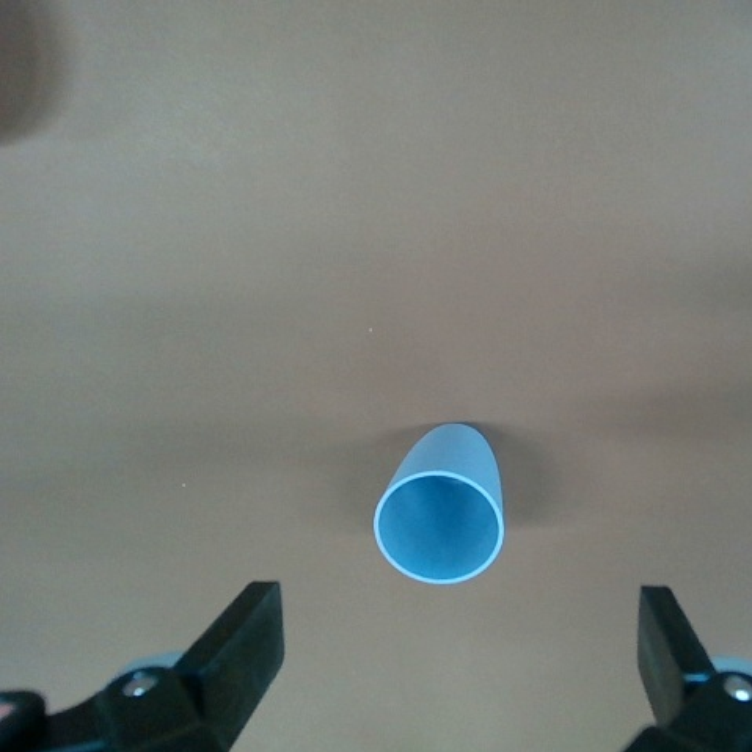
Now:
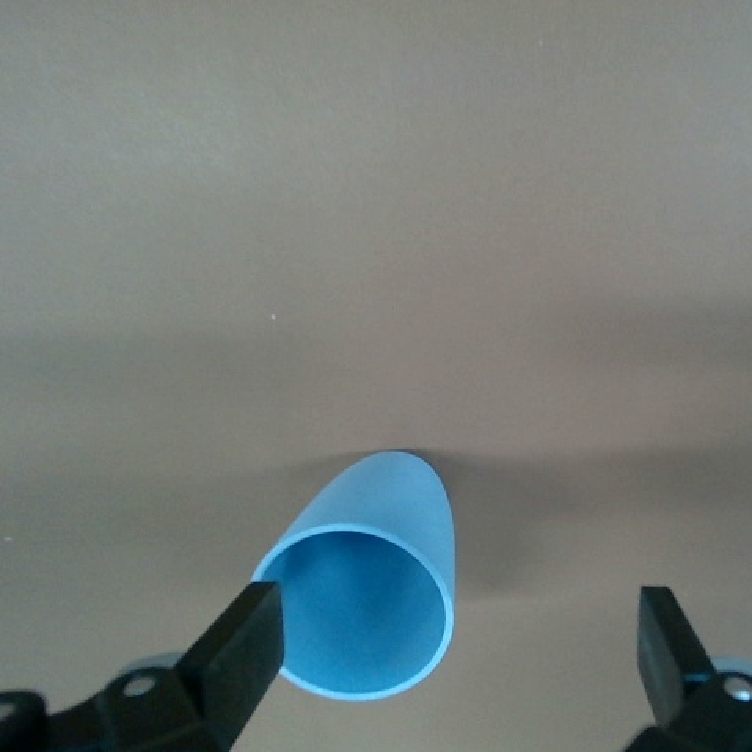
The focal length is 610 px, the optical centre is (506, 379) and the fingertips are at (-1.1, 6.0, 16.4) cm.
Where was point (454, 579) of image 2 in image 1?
[502, 511]
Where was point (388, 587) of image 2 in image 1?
[460, 512]
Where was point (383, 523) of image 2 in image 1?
[456, 470]
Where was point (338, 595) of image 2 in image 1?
[427, 518]
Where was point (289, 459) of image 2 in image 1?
[382, 429]
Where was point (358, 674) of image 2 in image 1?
[440, 567]
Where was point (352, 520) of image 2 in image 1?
[434, 469]
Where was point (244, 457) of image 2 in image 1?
[350, 428]
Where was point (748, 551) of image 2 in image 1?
[722, 489]
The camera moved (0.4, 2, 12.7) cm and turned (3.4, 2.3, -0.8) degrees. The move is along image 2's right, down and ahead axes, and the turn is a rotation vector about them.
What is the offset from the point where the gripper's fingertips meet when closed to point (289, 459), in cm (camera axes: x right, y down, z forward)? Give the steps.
In image 1: (382, 429)
Lens distortion: small
With the camera's turn undone = (382, 429) rotated by (-3.4, -2.3, 0.8) degrees = (354, 464)
Parallax in x = 354 - 289 = 65 px
Pixels from centre = 354 - 506 = -152 px
Depth = (focal length * move right - pixels from centre * move ahead) / parallax = (610 * 0.4 - (-152) * 12.7) / 65 = (244 - (-1930.4)) / 65 = 2174.4 / 65 = 33.5 cm
Right of the camera = (x - centre x) * depth / focal length = (289 - 506) * 33.5 / 610 = -11.9 cm
Down from the camera = (y - centre y) * depth / focal length = (459 - 379) * 33.5 / 610 = 4.4 cm
From the fingertips = (right, down, depth) - fingertips = (-11.9, 4.4, 33.5) - (-1.1, 6.0, 16.4) = (-10.8, -1.6, 17.1) cm
Would closing now pinch that exact spot? no
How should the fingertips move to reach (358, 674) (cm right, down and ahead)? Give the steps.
In image 1: (440, 567)
Lens distortion: small
With the camera's turn undone = (440, 567) rotated by (-3.4, -2.3, 0.8) degrees = (411, 607)
Parallax in y = 607 - 674 = -67 px
Pixels from centre = 607 - 379 = 228 px
Depth = (focal length * move down - pixels from centre * move ahead) / parallax = (610 * 2 - 228 * 12.7) / (-67) = (1220 - 2895.6) / (-67) = -1675.6 / (-67) = 25.0 cm
Right of the camera ≈ -6.1 cm
Down from the camera ≈ 12.3 cm
From the fingertips = (right, down, depth) - fingertips = (-6.1, 12.3, 25.0) - (-1.1, 6.0, 16.4) = (-5.0, 6.3, 8.6) cm
Would closing now pinch that exact spot? no
